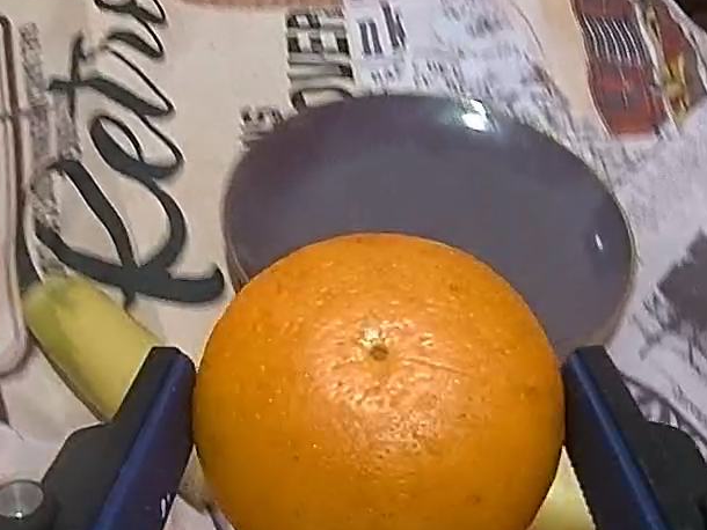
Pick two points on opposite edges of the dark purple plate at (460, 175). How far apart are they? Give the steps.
Actual size ≈ 19.7 cm
Edges: (235, 166), (633, 252)
Apparent size = √((633 − 235)² + (252 − 166)²) = 407 px
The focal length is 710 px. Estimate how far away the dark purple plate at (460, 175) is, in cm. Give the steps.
Depth = focal length × actual size ÷ apparent size = 710 × 19.7 ÷ 407 = 34.4 cm
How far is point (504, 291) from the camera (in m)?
0.115
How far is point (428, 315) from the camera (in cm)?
10.6
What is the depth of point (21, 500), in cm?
7.1
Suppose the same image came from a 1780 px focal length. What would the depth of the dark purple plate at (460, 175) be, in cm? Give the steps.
Depth = focal length × actual size ÷ apparent size = 1780 × 19.7 ÷ 407 = 86.2 cm
